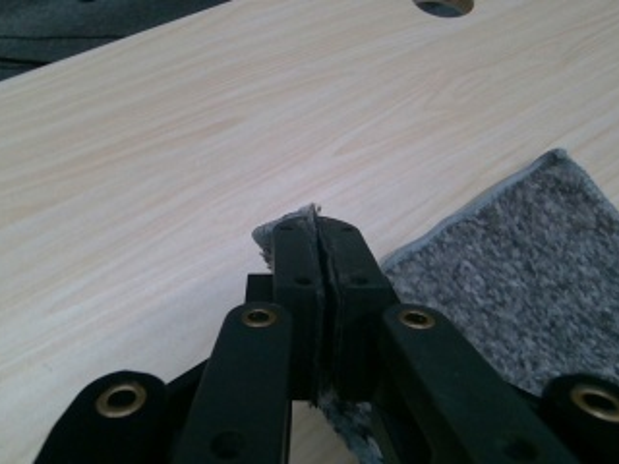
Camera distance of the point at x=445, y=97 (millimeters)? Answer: About 291 mm from the camera.
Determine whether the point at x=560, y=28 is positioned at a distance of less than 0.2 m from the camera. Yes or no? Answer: No
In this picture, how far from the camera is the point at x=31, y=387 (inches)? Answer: Roughly 7.1 in.
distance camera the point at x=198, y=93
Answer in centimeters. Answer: Roughly 27.9 cm from the viewpoint.
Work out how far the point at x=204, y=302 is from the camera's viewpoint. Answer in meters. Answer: Roughly 0.208 m from the viewpoint.
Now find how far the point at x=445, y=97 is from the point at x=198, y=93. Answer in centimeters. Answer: About 16.7 cm, straight-line.
